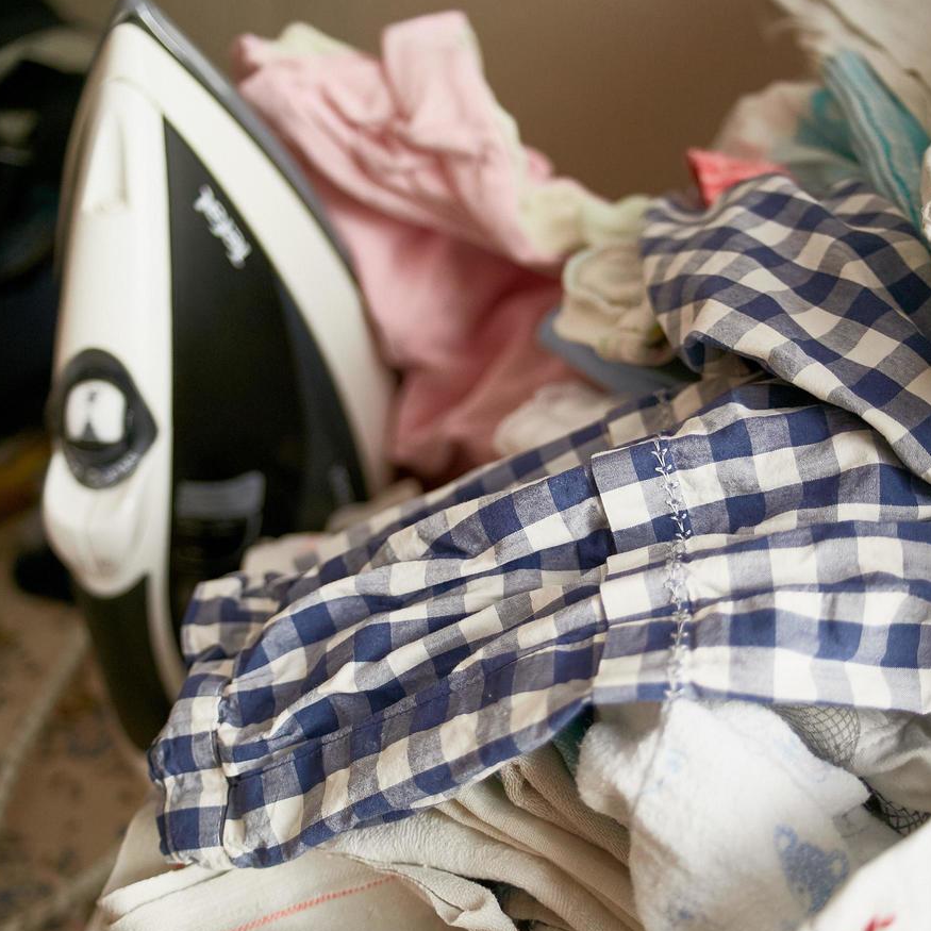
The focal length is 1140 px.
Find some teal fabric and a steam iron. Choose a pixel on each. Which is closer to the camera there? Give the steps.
Teal fabric: pixel (899, 173), depth ≈ 36.9 cm
Steam iron: pixel (194, 352), depth ≈ 44.4 cm
Compare the depths: 36.9 < 44.4
Closer to the camera: teal fabric
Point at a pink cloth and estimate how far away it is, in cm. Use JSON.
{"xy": [427, 225], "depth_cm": 50.3}
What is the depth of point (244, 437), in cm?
47.2
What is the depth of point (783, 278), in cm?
32.9
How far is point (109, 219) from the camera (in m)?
0.411
